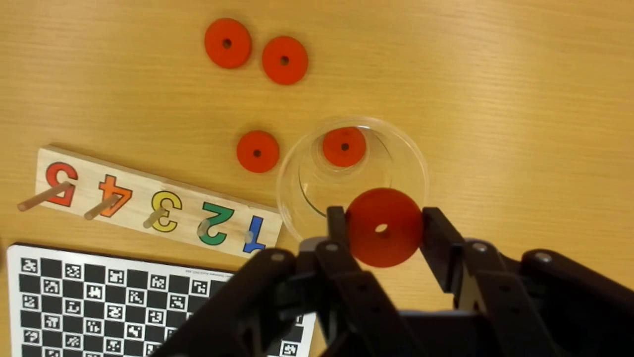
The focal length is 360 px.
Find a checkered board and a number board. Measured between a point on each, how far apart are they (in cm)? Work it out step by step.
Checkered board: at (100, 306), depth ≈ 36.3 cm
Number board: at (243, 222), depth ≈ 33.6 cm
Gap across the image ≈ 17.2 cm
Depth gap = 36.3 − 33.6 = 2.7 cm
Total distance = √(gap across the image² + depth gap²) = √(17.2² + 2.7²) = 17.4 cm
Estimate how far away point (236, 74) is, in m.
0.299
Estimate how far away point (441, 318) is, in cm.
9.5
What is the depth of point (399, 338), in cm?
7.7
